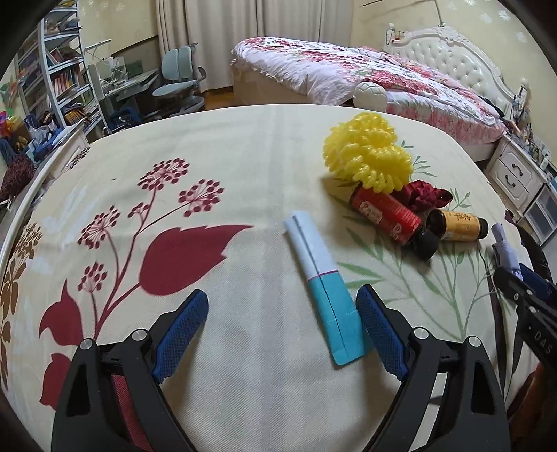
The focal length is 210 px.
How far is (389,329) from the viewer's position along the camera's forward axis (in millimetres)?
73

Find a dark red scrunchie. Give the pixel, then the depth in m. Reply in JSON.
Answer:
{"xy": [424, 194], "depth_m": 0.138}

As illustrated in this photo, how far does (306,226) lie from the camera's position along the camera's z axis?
5.32 inches

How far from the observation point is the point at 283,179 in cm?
17.7

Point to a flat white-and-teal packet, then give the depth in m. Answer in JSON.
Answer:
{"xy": [323, 284], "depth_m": 0.112}

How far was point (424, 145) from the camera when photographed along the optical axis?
0.234 meters

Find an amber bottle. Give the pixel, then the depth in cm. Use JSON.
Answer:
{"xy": [456, 226], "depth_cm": 12.1}

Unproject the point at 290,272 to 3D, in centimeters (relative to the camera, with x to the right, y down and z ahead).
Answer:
(0.6, 2.3, 12.7)

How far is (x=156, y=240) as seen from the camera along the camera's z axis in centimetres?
14.2

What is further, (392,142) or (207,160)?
(207,160)

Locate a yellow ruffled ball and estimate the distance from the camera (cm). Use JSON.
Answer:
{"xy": [366, 156], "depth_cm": 11.6}

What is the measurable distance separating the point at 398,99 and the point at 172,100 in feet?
7.900

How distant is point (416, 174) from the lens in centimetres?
18.8

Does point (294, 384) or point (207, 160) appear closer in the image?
point (294, 384)

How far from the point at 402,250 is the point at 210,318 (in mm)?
133

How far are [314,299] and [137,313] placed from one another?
0.112 metres

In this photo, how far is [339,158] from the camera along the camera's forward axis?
0.129 meters

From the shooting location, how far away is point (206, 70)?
1.925m

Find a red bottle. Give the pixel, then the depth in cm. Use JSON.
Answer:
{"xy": [386, 216], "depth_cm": 12.9}

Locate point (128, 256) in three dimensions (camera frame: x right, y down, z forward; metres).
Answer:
(-0.115, 0.017, 0.133)

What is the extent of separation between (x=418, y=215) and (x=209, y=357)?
0.577ft

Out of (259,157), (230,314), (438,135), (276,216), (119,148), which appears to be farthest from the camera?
(438,135)
